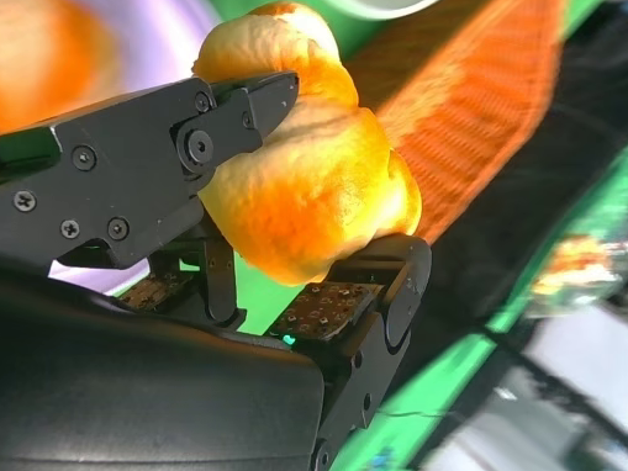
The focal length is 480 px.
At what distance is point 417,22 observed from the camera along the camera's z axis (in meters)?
0.352

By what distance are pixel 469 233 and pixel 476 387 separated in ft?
1.425

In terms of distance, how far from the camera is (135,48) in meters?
0.249

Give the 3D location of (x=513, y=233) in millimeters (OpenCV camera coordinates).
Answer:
(387, -3, 913)

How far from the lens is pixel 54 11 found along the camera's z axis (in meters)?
0.210

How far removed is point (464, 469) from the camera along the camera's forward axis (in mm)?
1772

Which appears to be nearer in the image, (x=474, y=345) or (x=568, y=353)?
(x=474, y=345)

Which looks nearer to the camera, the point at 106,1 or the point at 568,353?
the point at 106,1

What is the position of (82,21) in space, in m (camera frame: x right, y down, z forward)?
(-0.104, -0.096, 0.222)

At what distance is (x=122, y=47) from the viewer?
0.799ft

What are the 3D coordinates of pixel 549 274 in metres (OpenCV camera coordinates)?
(0.484, 0.080, 0.962)

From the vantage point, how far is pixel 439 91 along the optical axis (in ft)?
1.589

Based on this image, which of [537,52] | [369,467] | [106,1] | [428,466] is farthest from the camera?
[428,466]

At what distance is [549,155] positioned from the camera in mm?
961

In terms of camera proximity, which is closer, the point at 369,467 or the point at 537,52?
the point at 537,52

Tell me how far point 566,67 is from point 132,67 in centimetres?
105.8

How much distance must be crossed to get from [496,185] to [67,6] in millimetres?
892

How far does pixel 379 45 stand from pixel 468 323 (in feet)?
2.064

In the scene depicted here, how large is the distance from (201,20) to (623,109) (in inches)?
38.75

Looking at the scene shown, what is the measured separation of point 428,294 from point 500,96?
0.503 m

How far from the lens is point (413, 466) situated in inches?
48.91

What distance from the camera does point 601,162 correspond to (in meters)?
0.921

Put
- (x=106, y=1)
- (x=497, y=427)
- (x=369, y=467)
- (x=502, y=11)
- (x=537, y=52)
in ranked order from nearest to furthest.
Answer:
(x=106, y=1), (x=502, y=11), (x=537, y=52), (x=369, y=467), (x=497, y=427)
